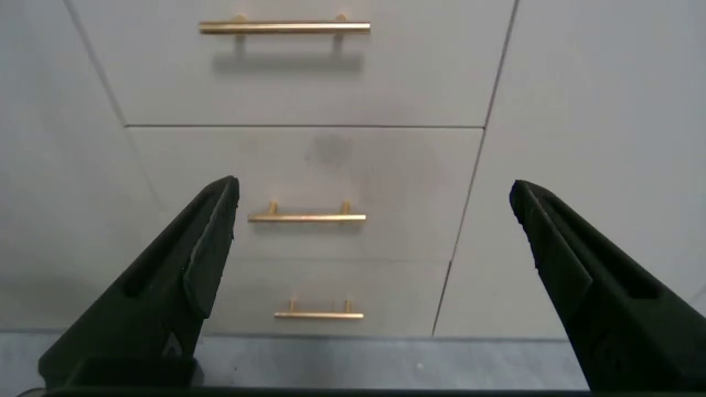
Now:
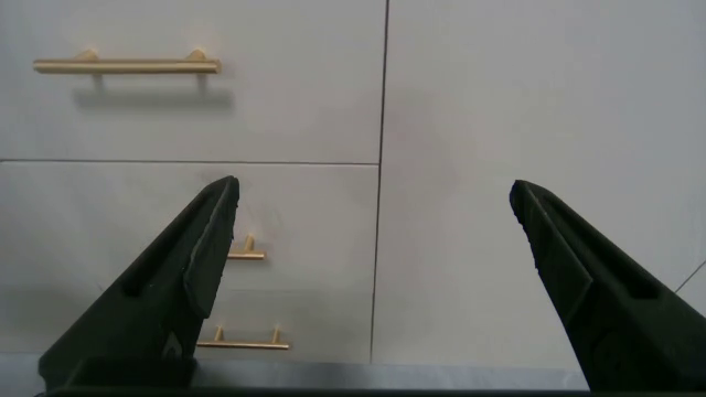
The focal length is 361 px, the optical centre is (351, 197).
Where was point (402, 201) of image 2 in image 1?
[497, 162]
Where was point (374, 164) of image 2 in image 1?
[479, 128]
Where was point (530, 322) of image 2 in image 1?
hidden
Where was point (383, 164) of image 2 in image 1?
[488, 128]
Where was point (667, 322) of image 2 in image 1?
on the gripper
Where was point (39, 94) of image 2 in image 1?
[183, 58]
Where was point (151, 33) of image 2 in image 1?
out of view
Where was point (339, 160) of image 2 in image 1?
[449, 121]
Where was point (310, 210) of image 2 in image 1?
[411, 172]
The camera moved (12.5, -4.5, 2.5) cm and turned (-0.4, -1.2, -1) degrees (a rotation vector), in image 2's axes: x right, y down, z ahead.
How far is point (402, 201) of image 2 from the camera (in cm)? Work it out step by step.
Match in image 1: (497, 162)
Lens distortion: small
Without the rotation = (497, 162) rotated by (0.4, 1.2, 1) degrees = (507, 162)
Shift in x = 507 - 402 = 105 px
Pixels from centre = 507 - 351 = 156 px
Depth = (focal length * move right - pixels from centre * move ahead) / shift = (361 * 12.5 - 156 * 2.5) / 105 = (4512.5 - 390) / 105 = 4122.5 / 105 = 39.3 cm
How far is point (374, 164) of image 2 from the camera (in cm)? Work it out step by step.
Match in image 1: (479, 128)
Lens distortion: small
Without the rotation = (479, 128) rotated by (0.4, 1.2, 1) degrees = (489, 127)
Shift in x = 489 - 374 = 115 px
Pixels from centre = 489 - 351 = 138 px
Depth = (focal length * move right - pixels from centre * move ahead) / shift = (361 * 12.5 - 138 * 2.5) / 115 = (4512.5 - 345) / 115 = 4167.5 / 115 = 36.2 cm
